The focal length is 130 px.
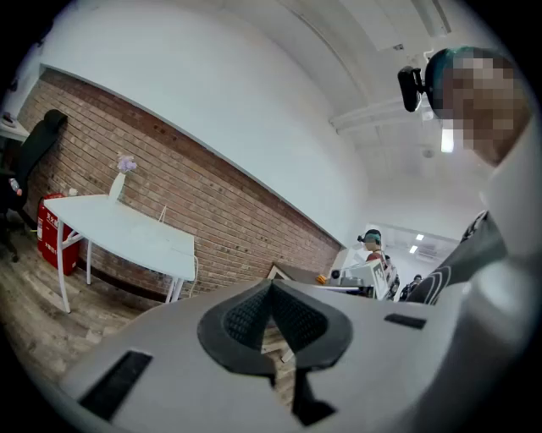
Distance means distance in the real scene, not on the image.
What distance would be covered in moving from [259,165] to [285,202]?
0.48 metres

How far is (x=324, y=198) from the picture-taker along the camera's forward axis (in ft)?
5.31

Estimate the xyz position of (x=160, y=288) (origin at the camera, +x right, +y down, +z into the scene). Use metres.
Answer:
(-0.999, 0.661, 0.847)

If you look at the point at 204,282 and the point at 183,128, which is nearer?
the point at 183,128

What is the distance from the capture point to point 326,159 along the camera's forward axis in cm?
153.1

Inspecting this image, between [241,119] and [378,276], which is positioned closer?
[378,276]

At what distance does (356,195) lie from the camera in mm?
2173

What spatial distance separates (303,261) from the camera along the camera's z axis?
5.976 ft

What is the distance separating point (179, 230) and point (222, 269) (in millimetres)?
548

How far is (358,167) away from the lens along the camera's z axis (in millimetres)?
2111

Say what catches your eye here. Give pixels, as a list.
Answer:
- table [127, 228]

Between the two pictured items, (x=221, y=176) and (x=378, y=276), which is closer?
(x=378, y=276)

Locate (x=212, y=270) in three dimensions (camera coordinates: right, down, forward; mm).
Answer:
(-565, 523, 1111)

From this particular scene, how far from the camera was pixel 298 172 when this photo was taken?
1.30m

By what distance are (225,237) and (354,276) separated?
111.4 cm

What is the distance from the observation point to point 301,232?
1.69 m

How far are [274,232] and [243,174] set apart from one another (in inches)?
27.92

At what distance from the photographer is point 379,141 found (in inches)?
61.79
